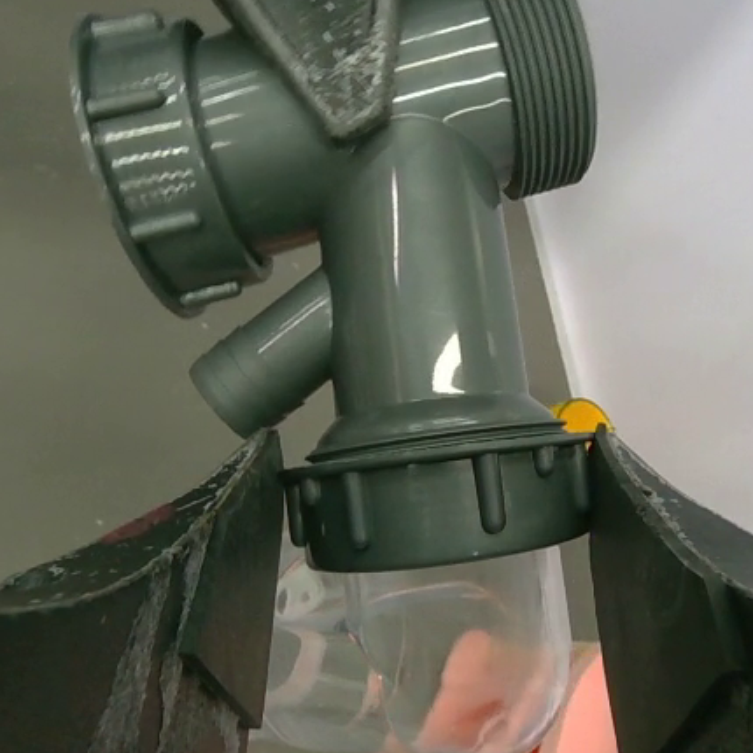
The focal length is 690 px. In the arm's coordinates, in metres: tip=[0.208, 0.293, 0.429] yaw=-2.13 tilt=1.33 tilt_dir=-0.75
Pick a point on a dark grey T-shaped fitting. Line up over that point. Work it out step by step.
Dark grey T-shaped fitting: at (440, 466)
Where the gripper would land: (445, 447)
Gap right in the image ~ -0.016 m
Gap up in the image ~ -0.010 m
Image right, in the arm's axes = (cos(yaw), sin(yaw)) = (cos(-2.13), sin(-2.13)) = (-0.531, -0.848)
Image up, in the arm's axes = (-sin(yaw), cos(yaw)) = (0.848, -0.531)
Move = gap right * image right + gap up * image up = -0.016 * (-0.531, -0.848) + (-0.010) * (0.848, -0.531) = (0.000, 0.019) m
Goal = tip + move = (0.208, 0.293) + (0.000, 0.019) = (0.208, 0.312) m
Length of the move = sqrt(0.000**2 + 0.019**2) = 0.019 m
Lined up to begin with (within 0.02 m)? 0.019 < 0.02, so yes
